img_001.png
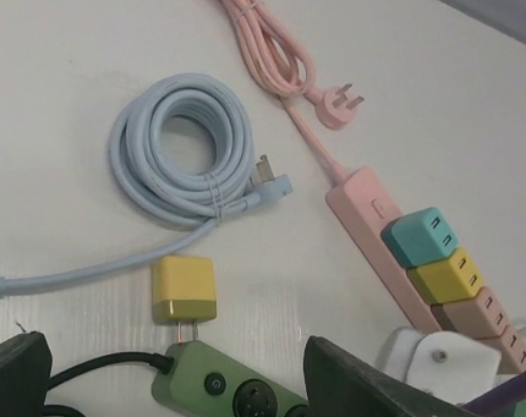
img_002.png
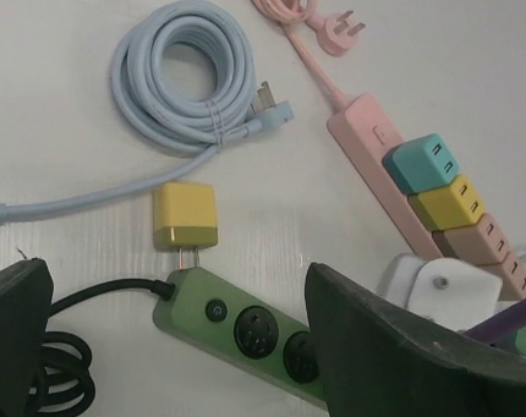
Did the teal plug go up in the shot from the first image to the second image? Yes.
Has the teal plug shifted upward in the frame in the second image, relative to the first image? Yes.
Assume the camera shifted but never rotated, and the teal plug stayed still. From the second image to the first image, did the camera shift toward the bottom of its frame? No.
